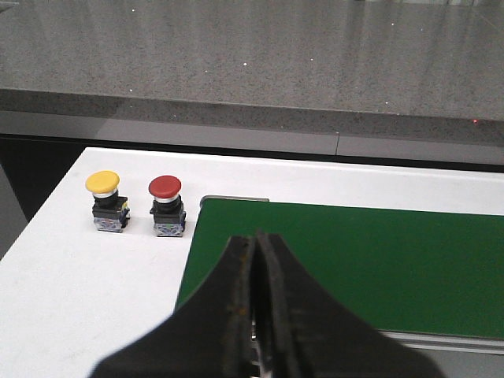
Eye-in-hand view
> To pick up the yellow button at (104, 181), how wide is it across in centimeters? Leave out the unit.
3.8
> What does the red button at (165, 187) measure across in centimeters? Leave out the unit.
3.7
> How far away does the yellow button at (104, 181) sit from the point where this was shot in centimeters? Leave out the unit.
46.5
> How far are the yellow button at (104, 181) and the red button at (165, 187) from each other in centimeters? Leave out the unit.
7.4
